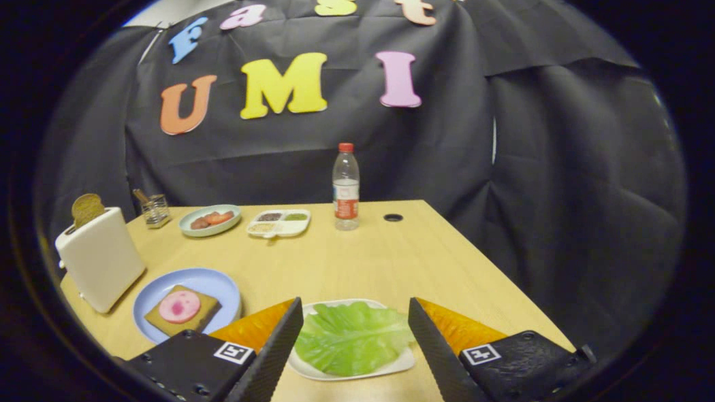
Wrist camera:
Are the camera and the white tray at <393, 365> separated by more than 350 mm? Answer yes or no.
No
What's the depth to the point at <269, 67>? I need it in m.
0.69 m or so.
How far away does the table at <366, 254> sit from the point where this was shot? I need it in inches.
16 in or so.
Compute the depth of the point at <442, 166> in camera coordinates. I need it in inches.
It's roughly 35 in from the lens.
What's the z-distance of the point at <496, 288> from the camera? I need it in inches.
I'd say 11 in.
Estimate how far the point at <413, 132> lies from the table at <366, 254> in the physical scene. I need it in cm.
It's about 66 cm.
